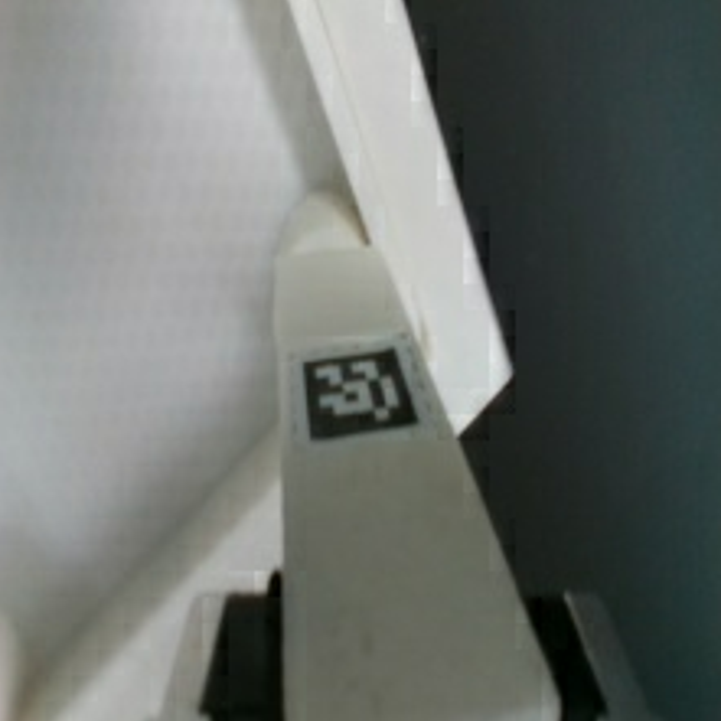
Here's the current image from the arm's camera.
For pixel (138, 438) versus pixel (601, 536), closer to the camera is pixel (138, 438).
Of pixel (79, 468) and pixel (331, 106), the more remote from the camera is pixel (79, 468).
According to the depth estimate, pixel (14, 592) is 8.1 inches from the camera.
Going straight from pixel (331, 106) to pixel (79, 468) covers 5.0 inches.
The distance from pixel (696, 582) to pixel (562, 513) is 3.0 inches.
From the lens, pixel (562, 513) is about 9.0 inches away.
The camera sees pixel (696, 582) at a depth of 9.7 inches.
